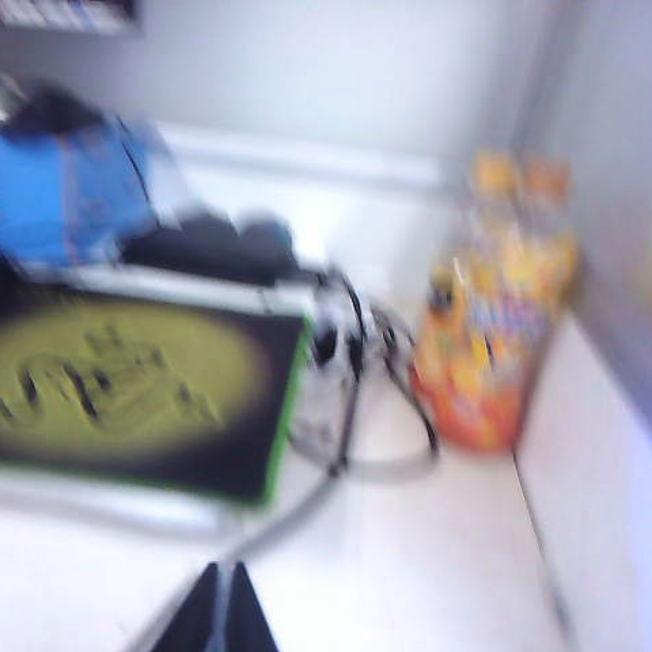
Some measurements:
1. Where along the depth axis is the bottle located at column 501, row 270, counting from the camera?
The bottle located at column 501, row 270 sits about 41.6 centimeters away.
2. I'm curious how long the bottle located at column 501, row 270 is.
Around 21.4 centimeters long.
